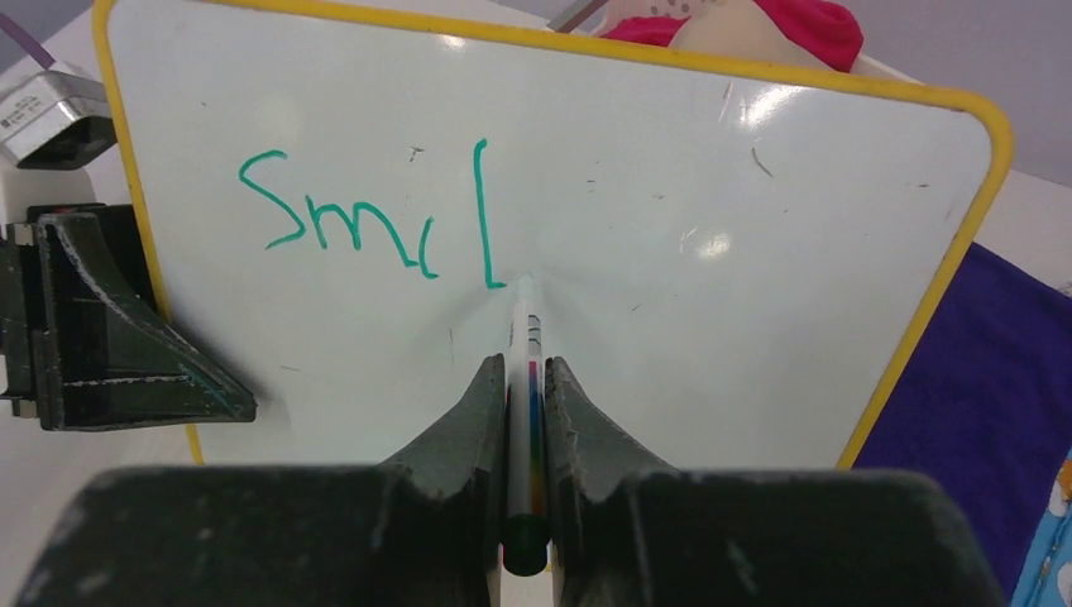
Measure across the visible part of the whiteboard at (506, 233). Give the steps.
Real span ≈ 35.3 cm
Endpoints: (143, 230), (970, 238)
Span in pixels = sqrt((970 - 143)^2 + (238 - 230)^2) = 827 px
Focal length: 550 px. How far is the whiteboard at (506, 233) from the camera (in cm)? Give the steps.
Depth = focal length * real span / span in pixels = 550 * 35.3 / 827 = 23.5 cm
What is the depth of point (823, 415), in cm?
25.4
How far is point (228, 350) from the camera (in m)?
0.275
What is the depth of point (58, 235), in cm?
23.0
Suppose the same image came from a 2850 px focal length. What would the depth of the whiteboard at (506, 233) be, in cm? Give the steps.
Depth = focal length * real span / span in pixels = 2850 * 35.3 / 827 = 121.7 cm
